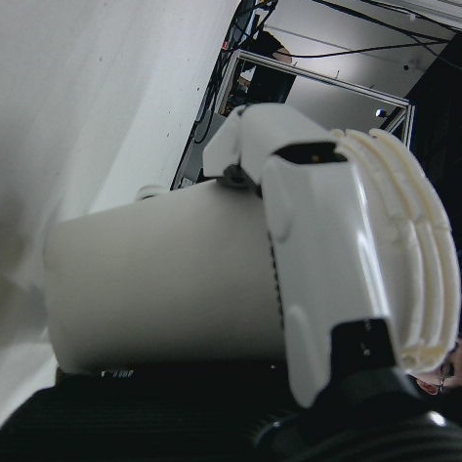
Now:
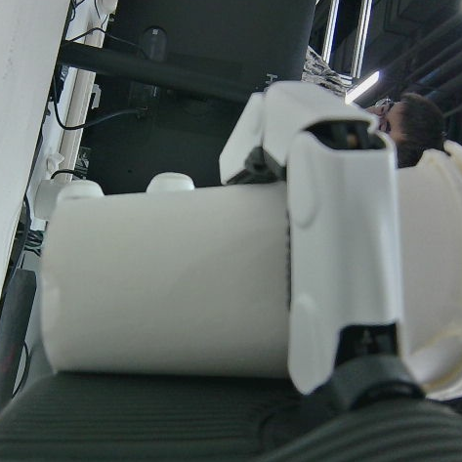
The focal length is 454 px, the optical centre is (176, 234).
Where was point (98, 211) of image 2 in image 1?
moved
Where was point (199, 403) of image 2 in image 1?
on the gripper
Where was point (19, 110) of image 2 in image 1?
hidden
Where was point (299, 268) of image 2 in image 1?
moved
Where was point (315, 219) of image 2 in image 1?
moved
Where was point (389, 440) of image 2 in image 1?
on the gripper
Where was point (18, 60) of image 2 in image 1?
hidden
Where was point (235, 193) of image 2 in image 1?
moved
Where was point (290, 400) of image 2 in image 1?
on the gripper
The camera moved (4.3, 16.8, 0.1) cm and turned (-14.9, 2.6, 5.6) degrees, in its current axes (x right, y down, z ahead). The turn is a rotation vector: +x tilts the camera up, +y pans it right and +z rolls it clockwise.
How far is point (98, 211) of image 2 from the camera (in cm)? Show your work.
In image 1: it moved, so can't triangulate
Depth ≈ 11.9 cm
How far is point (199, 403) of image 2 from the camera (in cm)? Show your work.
In image 1: it moves with the camera, so can't triangulate
Depth ≈ 10.0 cm
